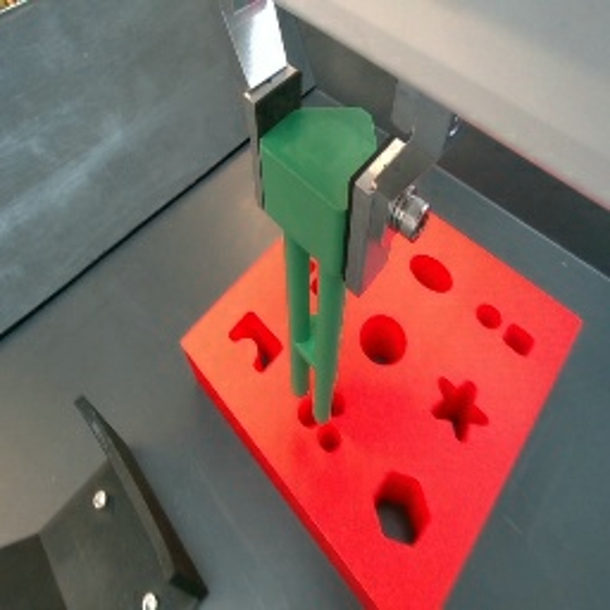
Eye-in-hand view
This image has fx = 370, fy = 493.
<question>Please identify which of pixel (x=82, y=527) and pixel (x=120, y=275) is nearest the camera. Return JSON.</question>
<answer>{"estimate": "pixel (x=82, y=527)"}</answer>
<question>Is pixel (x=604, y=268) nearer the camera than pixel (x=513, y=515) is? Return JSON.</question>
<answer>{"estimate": false}</answer>
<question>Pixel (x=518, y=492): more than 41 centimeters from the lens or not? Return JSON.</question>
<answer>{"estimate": false}</answer>
